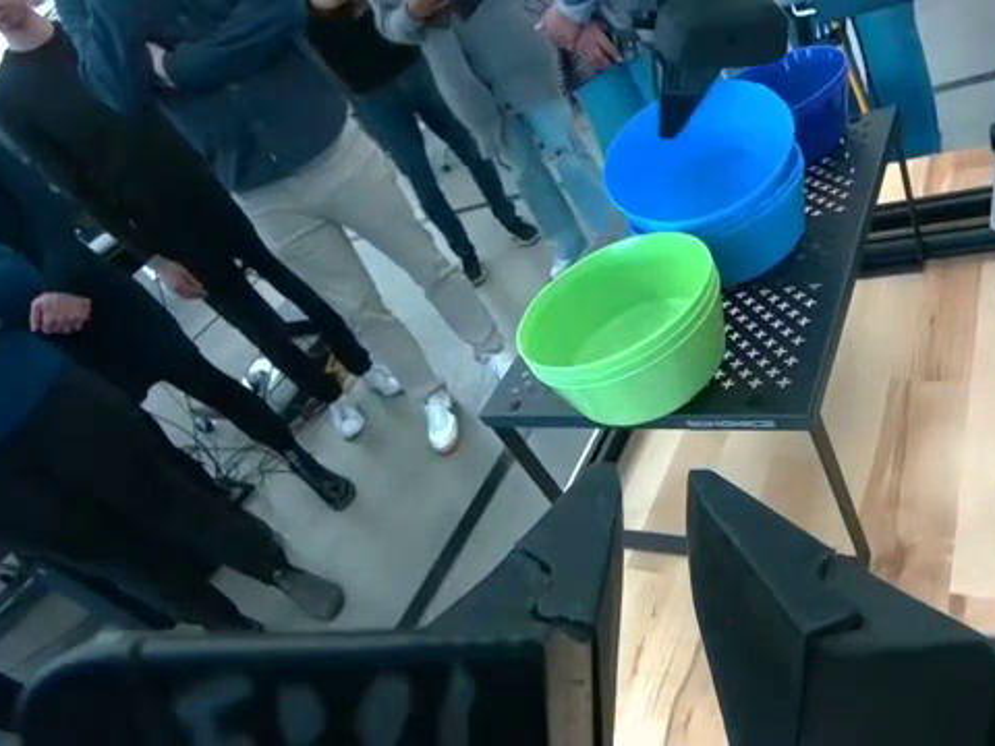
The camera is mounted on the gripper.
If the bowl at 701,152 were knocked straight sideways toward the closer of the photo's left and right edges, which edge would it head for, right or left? right
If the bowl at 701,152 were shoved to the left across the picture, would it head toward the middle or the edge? the middle
